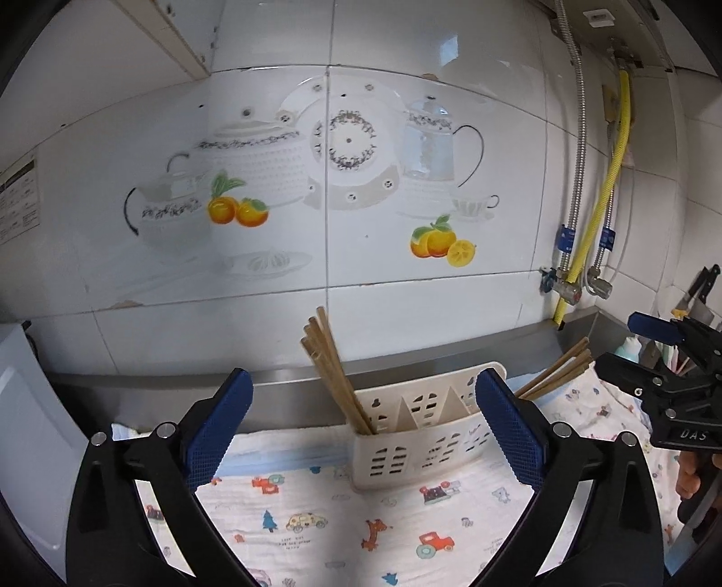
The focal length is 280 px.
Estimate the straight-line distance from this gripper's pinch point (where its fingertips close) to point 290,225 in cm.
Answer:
19.6

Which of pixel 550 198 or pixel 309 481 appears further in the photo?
pixel 550 198

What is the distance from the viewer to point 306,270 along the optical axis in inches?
11.92

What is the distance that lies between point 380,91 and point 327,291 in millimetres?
234

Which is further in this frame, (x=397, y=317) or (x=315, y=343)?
(x=397, y=317)

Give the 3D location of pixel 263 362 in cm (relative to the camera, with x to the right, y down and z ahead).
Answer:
(-13.0, 9.2, 33.6)

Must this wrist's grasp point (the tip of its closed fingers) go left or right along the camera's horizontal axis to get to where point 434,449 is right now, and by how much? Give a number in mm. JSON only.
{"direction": "right", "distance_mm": 76}

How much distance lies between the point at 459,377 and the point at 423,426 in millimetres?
86

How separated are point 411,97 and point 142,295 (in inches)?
15.16

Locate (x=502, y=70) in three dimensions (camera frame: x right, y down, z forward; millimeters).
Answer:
(188, -302, 253)

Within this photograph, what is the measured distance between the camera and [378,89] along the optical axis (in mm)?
239

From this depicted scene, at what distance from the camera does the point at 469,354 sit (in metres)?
0.397

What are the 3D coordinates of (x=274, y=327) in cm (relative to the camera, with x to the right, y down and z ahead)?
(-10.7, 4.2, 32.0)

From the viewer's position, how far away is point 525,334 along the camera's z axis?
1.414 ft

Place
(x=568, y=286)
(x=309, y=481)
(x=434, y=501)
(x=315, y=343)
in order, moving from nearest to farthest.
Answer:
1. (x=315, y=343)
2. (x=434, y=501)
3. (x=309, y=481)
4. (x=568, y=286)

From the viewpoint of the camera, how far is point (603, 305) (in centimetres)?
50.4

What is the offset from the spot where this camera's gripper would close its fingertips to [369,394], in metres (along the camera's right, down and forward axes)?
(0.006, 0.073, 0.149)

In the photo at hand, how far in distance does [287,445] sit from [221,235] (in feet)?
0.933

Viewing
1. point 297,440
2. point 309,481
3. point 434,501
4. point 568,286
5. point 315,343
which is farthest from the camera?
point 568,286

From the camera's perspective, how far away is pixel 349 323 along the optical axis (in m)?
0.347

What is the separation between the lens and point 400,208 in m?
0.303

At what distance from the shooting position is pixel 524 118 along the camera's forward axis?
0.291 metres

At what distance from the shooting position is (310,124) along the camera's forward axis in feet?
0.785

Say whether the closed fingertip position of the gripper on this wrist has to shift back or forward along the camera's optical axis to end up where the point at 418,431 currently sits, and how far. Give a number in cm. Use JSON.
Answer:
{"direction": "forward", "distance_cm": 10.1}

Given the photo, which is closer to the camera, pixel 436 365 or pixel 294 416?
pixel 294 416

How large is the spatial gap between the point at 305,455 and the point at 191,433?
12.71 inches

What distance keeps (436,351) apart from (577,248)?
1.137 feet
